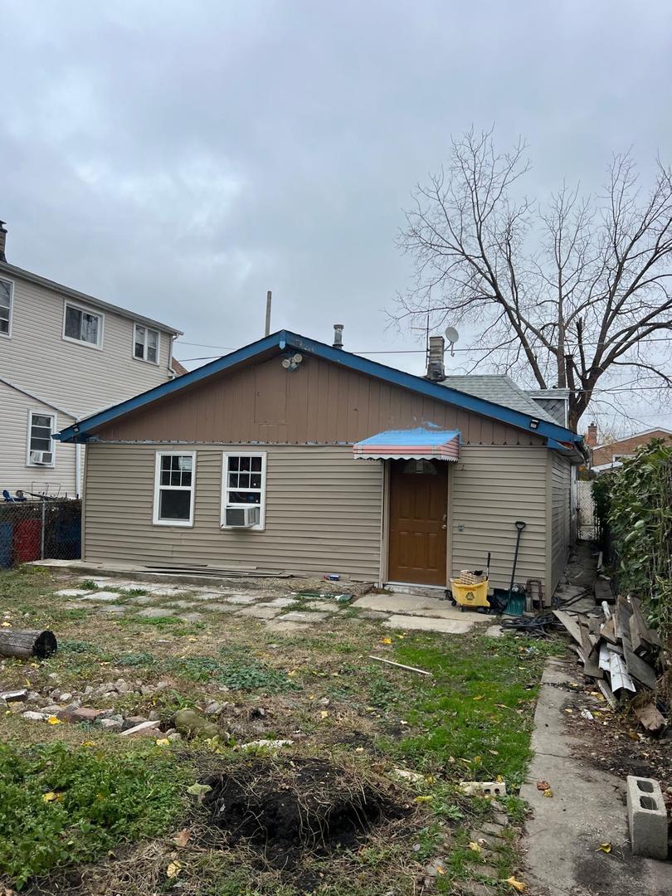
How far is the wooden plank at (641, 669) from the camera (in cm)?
479.3
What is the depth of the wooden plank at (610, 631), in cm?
563.7
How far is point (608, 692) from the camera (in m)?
5.098
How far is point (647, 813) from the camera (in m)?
2.871
